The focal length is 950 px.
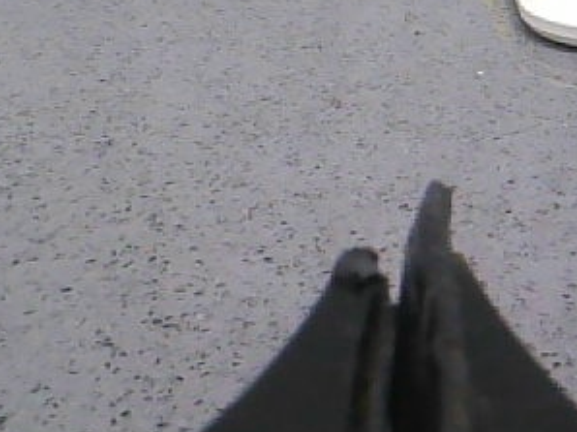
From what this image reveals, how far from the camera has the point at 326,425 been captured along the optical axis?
80 mm

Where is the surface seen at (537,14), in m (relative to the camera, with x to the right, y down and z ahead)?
(0.115, -0.093, 0.424)

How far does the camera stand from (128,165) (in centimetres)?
33.3

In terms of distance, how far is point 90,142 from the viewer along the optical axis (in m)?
0.348

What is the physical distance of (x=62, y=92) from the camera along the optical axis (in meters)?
0.386

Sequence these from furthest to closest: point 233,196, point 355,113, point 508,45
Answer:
point 508,45
point 355,113
point 233,196

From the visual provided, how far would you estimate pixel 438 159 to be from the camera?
1.081 ft

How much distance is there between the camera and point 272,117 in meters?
0.364

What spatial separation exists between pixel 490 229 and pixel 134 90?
166mm

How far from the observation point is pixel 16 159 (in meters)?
0.339

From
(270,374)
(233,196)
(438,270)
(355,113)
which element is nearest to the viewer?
(270,374)

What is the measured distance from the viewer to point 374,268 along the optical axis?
0.380 ft

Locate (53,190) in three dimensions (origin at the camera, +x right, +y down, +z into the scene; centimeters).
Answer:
(-7.4, -0.9, 31.8)

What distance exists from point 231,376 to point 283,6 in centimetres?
27.8

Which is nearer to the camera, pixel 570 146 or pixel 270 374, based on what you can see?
pixel 270 374

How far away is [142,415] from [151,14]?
0.277 metres

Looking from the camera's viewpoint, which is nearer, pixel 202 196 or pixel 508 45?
pixel 202 196

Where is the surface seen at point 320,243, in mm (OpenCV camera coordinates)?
(10, 8, 287)

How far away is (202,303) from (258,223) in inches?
1.64

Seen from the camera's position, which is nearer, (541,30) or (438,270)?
(438,270)

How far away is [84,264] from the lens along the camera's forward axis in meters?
0.282

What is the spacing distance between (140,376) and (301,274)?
5.5 cm
